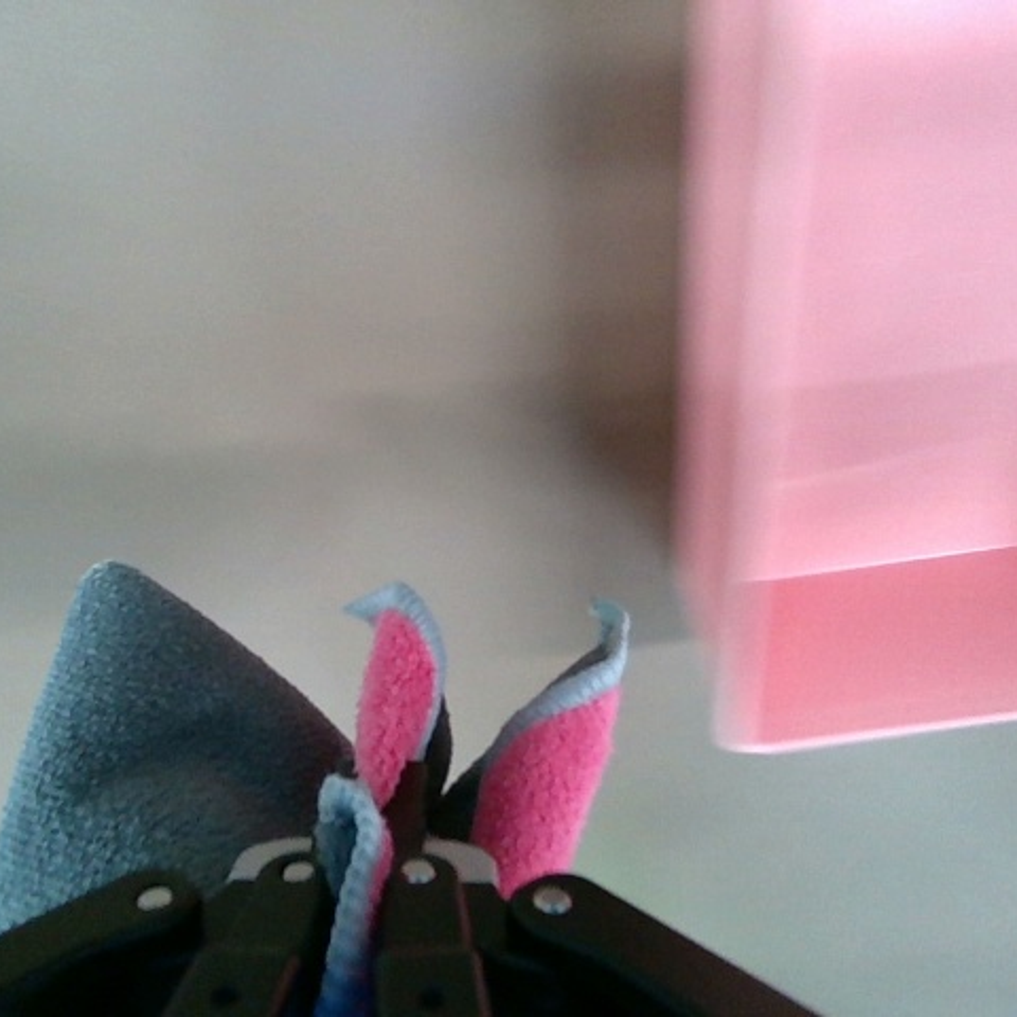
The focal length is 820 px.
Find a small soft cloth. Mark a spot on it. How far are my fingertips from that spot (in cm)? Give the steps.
Where the fingertips would meet: at (383, 810), depth: about 16.4 cm
Small soft cloth: at (174, 753), depth: about 16.4 cm
Forward = object depth - fingertip depth = 16.4 - 16.4 = 0.0 cm
Right of the fingertips: about -4.2 cm
Down from the fingertips: about -1.1 cm
Distance = sqrt(forward^2 + right^2 + down^2) = sqrt(0.0^2 + (-4.2)^2 + (-1.1)^2) = 4.3 cm
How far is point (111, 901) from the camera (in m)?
0.108
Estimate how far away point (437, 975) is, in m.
0.089
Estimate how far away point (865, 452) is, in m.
0.390
